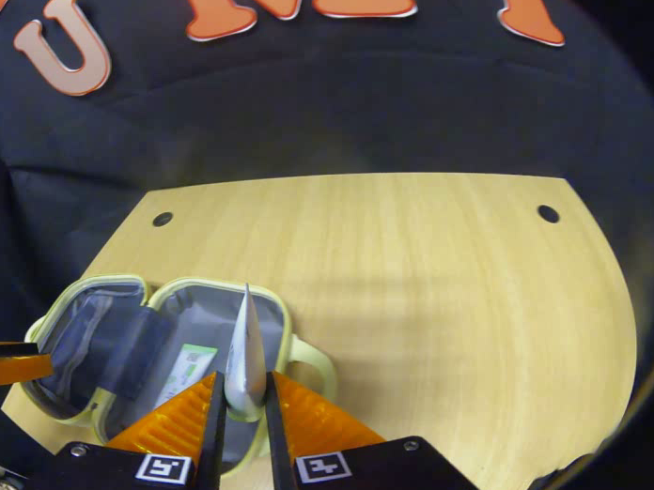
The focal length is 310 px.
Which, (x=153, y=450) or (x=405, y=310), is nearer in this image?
(x=153, y=450)

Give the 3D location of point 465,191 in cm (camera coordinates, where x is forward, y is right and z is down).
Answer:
(61.7, 31.5, -13.0)

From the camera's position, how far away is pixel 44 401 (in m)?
0.23

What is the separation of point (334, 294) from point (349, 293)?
0.076 ft

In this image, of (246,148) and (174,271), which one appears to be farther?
(246,148)

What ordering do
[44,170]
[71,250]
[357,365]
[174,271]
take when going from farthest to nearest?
[71,250], [44,170], [174,271], [357,365]

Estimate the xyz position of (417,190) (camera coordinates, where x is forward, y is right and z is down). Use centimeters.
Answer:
(63.1, 20.2, -13.0)

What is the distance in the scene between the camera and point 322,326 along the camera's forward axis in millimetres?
423

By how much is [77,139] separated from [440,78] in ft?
2.78

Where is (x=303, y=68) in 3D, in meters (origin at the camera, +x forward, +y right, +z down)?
(0.446, -0.015, -0.345)

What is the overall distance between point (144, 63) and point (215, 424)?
638mm

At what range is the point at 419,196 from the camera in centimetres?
61.5

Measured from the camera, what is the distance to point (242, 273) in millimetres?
510

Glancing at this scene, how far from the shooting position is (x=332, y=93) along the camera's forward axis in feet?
1.61

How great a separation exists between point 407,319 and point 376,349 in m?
0.07

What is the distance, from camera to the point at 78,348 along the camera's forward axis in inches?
13.54

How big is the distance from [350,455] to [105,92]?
0.74m

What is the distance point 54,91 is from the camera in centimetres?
40.3

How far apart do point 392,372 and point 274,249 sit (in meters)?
0.32

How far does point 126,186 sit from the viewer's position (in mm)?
703

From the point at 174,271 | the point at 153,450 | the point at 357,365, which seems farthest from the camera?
the point at 174,271

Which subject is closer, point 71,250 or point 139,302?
point 139,302

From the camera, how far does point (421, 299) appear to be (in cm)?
44.1
